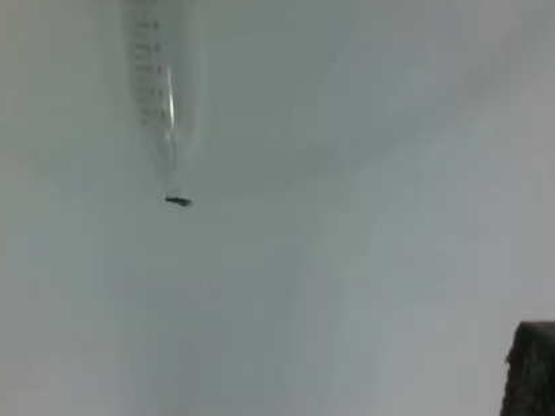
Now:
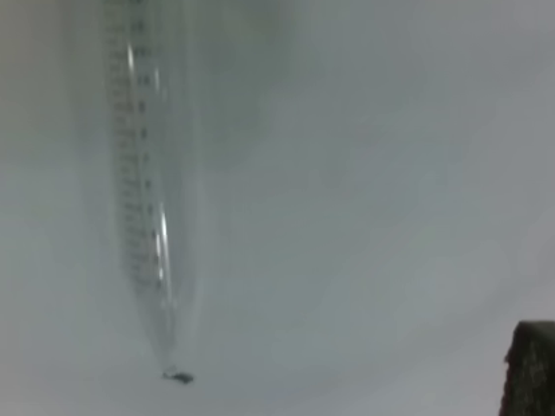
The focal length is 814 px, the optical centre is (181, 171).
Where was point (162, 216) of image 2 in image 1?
[168, 59]
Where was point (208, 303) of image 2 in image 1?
[206, 134]
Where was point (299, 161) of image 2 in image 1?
[291, 6]
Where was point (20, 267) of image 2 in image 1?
[41, 97]
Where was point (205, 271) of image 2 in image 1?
[204, 105]
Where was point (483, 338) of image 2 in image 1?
[446, 169]
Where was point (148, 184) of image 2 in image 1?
[154, 25]
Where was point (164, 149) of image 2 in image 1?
out of view
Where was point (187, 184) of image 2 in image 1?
[189, 25]
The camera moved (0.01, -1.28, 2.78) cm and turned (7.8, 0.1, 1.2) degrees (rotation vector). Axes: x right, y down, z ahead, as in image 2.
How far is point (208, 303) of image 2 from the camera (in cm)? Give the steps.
Same point in image 1: (206, 134)
Lens distortion: small
Without the rotation = (206, 134) rotated by (-7.8, -0.1, -1.2) degrees = (205, 245)
Shift in y = 245 - 303 = -58 px
Pixels from centre = 245 - 171 = 74 px
Depth = (focal length * move down - pixels from centre * move ahead) / shift = (814 * (-1.28) - 74 * 2.78) / (-58) = (-1041.92 - 205.72) / (-58) = -1247.64 / (-58) = 21.5 cm
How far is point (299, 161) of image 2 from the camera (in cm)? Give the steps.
Same point in image 1: (291, 6)
Lens distortion: small
Without the rotation = (291, 6) rotated by (-7.8, -0.1, -1.2) degrees = (285, 117)
Shift in y = 117 - 161 = -44 px
Pixels from centre = 117 - 171 = -54 px
Depth = (focal length * move down - pixels from centre * move ahead) / shift = (814 * (-1.28) - (-54) * 2.78) / (-44) = (-1041.92 - (-150.12)) / (-44) = -891.8 / (-44) = 20.3 cm
